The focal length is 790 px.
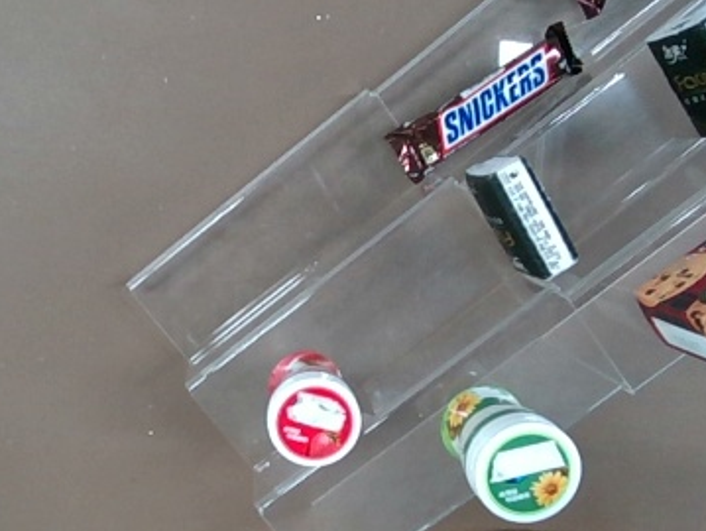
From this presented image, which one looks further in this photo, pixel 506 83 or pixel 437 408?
pixel 437 408

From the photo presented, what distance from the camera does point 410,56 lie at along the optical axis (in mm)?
581

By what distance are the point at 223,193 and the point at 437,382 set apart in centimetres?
21.2

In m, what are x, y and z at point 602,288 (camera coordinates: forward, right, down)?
(0.502, 0.151, 0.015)

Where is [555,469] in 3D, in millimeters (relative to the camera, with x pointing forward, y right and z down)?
(380, 96, 97)

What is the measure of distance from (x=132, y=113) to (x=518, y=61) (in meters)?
0.263

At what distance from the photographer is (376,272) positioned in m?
0.594

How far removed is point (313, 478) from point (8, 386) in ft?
0.800

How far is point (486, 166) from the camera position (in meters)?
0.471

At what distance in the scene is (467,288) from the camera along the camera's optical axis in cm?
61.0

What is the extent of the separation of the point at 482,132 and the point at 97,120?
26.9 centimetres

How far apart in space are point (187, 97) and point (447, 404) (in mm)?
284

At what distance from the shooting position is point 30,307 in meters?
0.564

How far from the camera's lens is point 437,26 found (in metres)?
0.581

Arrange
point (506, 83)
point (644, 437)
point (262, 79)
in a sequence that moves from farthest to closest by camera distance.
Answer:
point (644, 437)
point (262, 79)
point (506, 83)

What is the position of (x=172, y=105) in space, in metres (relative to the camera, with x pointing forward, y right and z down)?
(0.563, -0.130, -0.115)

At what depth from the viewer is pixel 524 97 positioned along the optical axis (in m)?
0.525

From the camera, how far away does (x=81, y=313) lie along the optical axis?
1.870ft

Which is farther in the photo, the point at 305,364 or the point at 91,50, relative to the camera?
the point at 91,50

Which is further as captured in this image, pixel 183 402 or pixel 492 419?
pixel 183 402

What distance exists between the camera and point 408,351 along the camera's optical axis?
0.606 meters

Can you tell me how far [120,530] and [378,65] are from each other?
40.5 cm

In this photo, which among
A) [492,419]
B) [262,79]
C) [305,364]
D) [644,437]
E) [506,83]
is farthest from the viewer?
[644,437]
